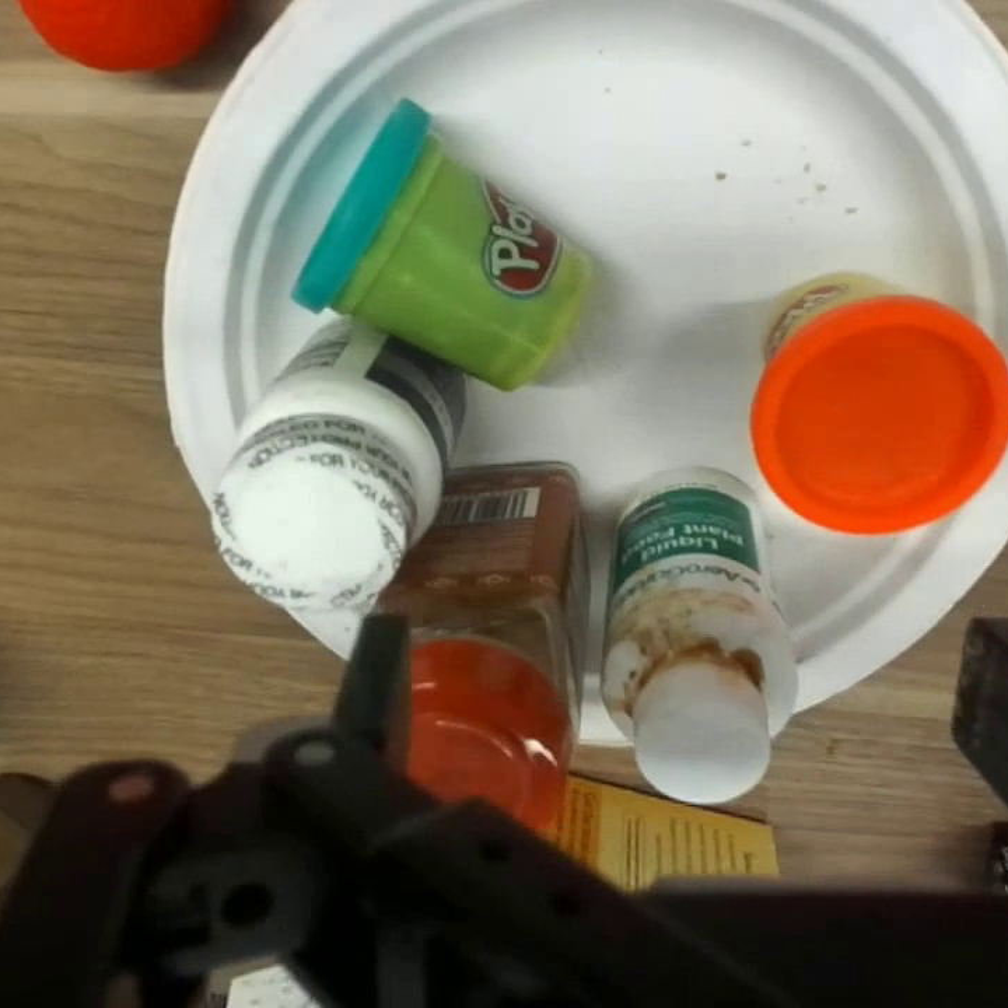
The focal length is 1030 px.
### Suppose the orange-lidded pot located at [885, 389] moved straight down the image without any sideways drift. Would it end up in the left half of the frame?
no

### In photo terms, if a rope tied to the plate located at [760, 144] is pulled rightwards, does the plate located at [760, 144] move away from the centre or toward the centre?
away from the centre

